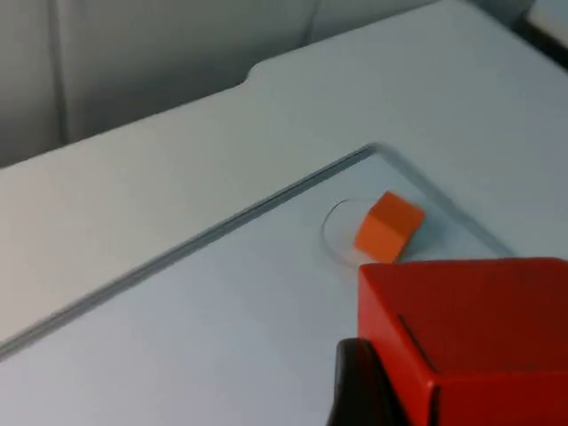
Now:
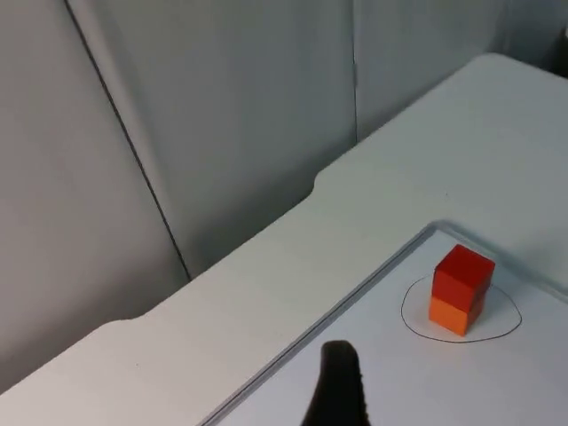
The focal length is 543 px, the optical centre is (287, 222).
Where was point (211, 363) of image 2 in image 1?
[79, 235]
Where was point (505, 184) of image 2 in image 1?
[452, 127]
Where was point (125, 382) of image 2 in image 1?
out of view
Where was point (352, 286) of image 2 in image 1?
[272, 189]
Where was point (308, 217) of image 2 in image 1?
[235, 106]
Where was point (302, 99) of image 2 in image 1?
out of view
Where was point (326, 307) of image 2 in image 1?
[237, 204]
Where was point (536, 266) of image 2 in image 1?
[470, 214]
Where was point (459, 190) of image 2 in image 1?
[405, 121]
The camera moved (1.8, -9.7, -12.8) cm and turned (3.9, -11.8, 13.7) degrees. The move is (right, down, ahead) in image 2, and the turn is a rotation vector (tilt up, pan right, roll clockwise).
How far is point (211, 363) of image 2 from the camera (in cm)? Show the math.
In image 1: (79, 235)
Lens distortion: small
With the camera's turn undone = (79, 235) rotated by (-3.9, 11.8, -13.7) degrees = (210, 304)
Parallax in y = 304 - 363 = -59 px
Pixels from centre = 304 - 222 = 82 px
Depth = (focal length * move down - pixels from centre * move ahead) / parallax = (543 * (-9.7) - 82 * (-12.8)) / (-59) = (-5267.1 - (-1049.6)) / (-59) = -4217.5 / (-59) = 71.5 cm
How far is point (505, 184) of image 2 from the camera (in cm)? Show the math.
In image 1: (452, 127)
Lens distortion: small
With the camera's turn undone = (452, 127) rotated by (-3.9, 11.8, -13.7) degrees = (554, 105)
Parallax in y = 105 - 184 = -79 px
Pixels from centre = 105 - 222 = -117 px
Depth = (focal length * move down - pixels from centre * move ahead) / parallax = (543 * (-9.7) - (-117) * (-12.8)) / (-79) = (-5267.1 - 1497.6) / (-79) = -6764.7 / (-79) = 85.6 cm
